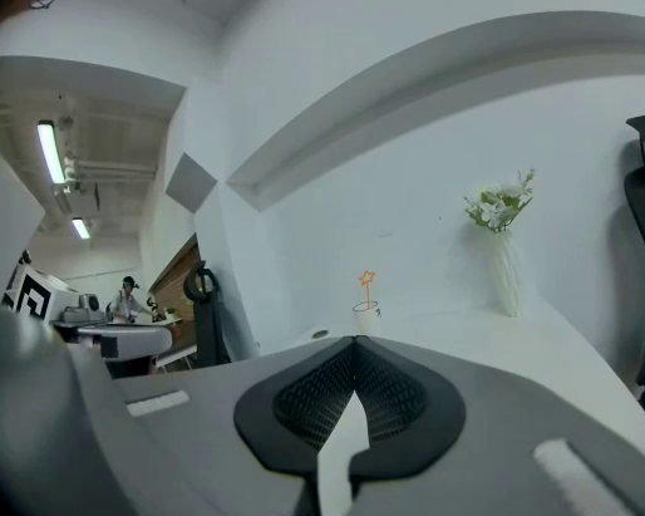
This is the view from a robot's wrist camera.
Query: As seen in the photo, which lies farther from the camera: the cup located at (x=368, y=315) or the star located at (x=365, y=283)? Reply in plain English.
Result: Of the cup located at (x=368, y=315) and the star located at (x=365, y=283), the one farther from the camera is the star.
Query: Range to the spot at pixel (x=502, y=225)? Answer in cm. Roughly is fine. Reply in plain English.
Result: In camera coordinates, the spot at pixel (x=502, y=225) has a depth of 29cm.
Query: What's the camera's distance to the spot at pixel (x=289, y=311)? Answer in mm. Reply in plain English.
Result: The spot at pixel (x=289, y=311) lies at roughly 891mm from the camera.
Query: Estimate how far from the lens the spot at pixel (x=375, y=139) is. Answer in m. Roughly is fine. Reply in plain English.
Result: The z-distance from the camera to the spot at pixel (x=375, y=139) is 0.53m.
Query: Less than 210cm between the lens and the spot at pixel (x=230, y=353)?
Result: Yes.
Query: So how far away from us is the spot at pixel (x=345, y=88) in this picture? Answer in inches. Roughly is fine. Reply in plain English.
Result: Along the camera's viewing axis, the spot at pixel (x=345, y=88) is 17in out.
